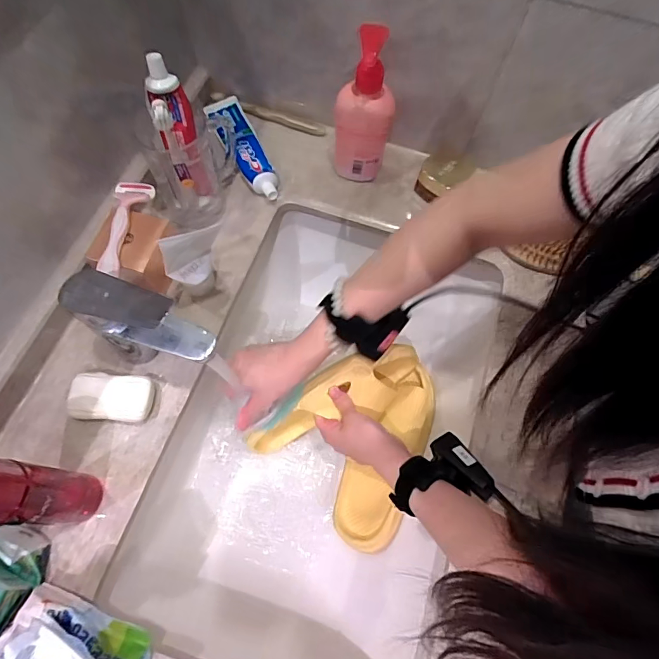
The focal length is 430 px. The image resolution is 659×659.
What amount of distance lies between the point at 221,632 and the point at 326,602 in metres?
0.127

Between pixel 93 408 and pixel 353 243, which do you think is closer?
pixel 93 408

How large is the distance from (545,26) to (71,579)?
2.318 feet

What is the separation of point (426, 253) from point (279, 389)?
219 mm

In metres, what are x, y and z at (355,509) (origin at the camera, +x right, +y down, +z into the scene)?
(0.033, 0.229, 0.543)

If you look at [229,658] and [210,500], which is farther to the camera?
[210,500]

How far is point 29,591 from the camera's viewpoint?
1.225ft

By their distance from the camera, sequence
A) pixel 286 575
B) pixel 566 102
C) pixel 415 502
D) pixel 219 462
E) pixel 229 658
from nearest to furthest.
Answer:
1. pixel 415 502
2. pixel 229 658
3. pixel 566 102
4. pixel 286 575
5. pixel 219 462

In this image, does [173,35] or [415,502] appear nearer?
[415,502]

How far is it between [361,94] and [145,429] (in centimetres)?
44.3

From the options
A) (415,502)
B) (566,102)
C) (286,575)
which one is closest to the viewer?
(415,502)

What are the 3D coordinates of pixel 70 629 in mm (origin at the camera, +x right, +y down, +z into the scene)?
(-210, 243, 347)

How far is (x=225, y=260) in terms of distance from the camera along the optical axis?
54.6 centimetres

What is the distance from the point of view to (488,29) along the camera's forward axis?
0.448m

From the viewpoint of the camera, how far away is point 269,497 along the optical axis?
1.930 feet

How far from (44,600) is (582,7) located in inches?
28.33

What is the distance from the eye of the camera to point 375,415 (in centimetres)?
53.4

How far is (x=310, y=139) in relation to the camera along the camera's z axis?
2.022 feet

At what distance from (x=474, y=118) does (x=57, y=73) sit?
45.9 cm

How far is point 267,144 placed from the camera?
607 mm

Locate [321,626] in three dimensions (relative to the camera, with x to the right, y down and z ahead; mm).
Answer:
(-9, 347, 500)

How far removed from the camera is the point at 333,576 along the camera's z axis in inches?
21.11

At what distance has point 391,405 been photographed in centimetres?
54.4
